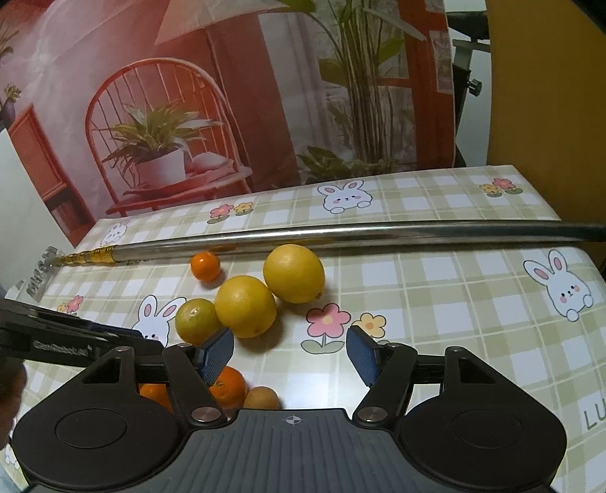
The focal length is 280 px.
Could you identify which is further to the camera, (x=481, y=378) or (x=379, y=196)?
(x=379, y=196)

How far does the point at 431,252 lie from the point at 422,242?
0.055 ft

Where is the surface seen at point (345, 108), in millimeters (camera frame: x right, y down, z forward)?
(126, -372, 585)

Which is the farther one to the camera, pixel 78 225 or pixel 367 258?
pixel 78 225

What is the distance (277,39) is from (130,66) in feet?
1.20

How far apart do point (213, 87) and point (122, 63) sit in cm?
26.3

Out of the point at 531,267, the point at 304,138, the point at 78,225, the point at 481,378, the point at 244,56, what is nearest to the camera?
the point at 481,378

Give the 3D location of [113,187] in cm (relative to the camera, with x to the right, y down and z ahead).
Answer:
(-55.6, -24.7, 73.2)

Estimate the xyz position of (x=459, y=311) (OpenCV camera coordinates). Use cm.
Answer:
(16.4, 4.4, 24.1)

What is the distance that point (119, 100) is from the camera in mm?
543

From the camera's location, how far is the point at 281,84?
0.55 metres

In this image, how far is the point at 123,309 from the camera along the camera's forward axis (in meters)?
0.37

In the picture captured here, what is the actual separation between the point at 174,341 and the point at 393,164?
2.139 feet

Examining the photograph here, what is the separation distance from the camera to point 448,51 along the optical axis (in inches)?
17.47

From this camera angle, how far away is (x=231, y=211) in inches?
19.48

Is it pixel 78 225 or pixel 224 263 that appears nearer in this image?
pixel 224 263

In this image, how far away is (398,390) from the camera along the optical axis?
66 mm

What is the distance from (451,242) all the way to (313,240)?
0.556 feet

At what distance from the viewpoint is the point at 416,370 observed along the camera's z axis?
0.08 metres

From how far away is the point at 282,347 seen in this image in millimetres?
274

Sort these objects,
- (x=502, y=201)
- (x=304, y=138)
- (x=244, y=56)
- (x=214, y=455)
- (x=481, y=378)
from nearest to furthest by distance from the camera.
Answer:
(x=214, y=455)
(x=481, y=378)
(x=502, y=201)
(x=244, y=56)
(x=304, y=138)

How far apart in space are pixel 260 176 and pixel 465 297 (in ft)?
2.00

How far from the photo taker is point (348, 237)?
0.33 m
